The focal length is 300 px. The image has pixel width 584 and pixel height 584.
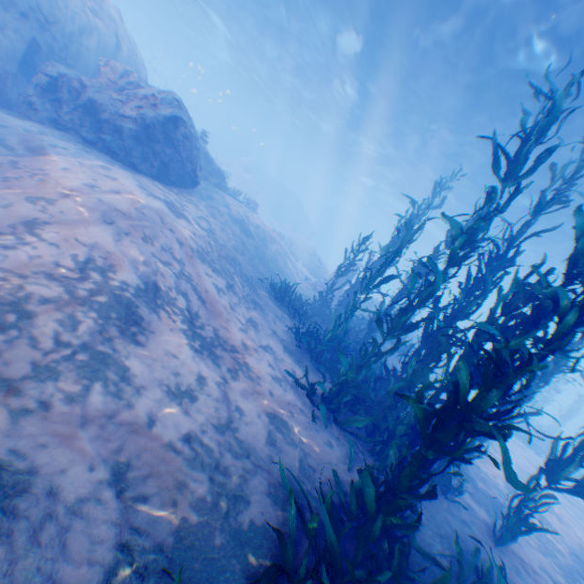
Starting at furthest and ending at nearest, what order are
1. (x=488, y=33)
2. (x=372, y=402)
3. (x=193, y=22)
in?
(x=193, y=22)
(x=488, y=33)
(x=372, y=402)

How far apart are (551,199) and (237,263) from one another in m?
7.97

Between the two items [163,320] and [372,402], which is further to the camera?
[372,402]

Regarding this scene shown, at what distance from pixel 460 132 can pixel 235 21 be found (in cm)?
2010

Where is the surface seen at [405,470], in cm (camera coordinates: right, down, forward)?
(129, 202, 338)

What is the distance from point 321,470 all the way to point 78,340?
3.56 metres

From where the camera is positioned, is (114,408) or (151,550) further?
(114,408)

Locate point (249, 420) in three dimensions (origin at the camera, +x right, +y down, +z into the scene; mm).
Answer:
(-599, 1797, 4169)

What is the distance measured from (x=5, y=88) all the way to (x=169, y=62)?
6025 centimetres

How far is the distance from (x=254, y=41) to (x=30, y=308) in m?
30.4

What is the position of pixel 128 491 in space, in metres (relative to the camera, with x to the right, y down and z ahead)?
(-1.37, 1.68, 2.51)

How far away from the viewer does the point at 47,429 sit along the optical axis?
2509mm

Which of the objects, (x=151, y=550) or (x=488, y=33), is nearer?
(x=151, y=550)

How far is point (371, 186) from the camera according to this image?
1592 inches

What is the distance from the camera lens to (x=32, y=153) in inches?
259

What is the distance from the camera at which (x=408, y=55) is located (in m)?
15.2

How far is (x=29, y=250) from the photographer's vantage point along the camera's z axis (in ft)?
13.1

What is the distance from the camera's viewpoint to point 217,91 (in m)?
50.5

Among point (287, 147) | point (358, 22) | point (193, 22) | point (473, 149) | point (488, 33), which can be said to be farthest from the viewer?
point (287, 147)

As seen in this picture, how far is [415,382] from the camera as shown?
213 inches

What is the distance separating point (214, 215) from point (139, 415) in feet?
30.6

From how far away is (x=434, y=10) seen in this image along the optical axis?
477 inches

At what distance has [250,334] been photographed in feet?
21.7
